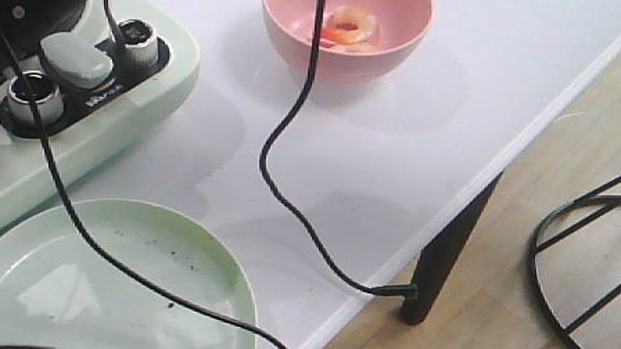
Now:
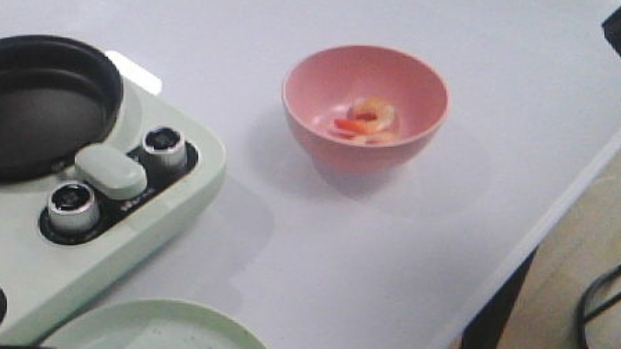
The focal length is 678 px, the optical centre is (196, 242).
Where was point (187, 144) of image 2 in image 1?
[159, 40]
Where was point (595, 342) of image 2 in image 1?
[544, 272]
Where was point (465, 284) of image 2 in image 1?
[430, 201]
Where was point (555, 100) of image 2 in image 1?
[537, 20]
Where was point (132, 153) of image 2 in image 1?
[101, 45]
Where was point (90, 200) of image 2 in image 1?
[54, 92]
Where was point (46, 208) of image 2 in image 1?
[6, 97]
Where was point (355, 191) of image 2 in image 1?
[329, 102]
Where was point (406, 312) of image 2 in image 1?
[370, 225]
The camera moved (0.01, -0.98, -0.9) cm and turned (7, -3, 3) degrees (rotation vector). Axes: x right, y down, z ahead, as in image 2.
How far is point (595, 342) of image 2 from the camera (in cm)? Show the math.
Match in image 1: (544, 272)
Lens distortion: small
Corrected for the turn = (544, 272) rotated by (-7, 3, -3) degrees = (598, 338)
Disparity in y = 338 − 342 = -4 px, too small to triangulate
Depth ≈ 138.2 cm
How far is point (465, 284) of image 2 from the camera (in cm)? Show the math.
Match in image 1: (430, 201)
Lens distortion: small
Corrected for the turn = (430, 201) rotated by (-7, 3, -3) degrees = (470, 271)
Disparity in y = 271 − 284 = -13 px
Pixels from centre = 271 − 242 = 29 px
Depth = (focal length × move down − pixels from centre × move ahead) ÷ disparity = (678 × (-0.98) − 29 × (-0.9)) ÷ (-13) = (-664.44 − (-26.1)) ÷ (-13) = -638.34 ÷ (-13) = 49.1 cm
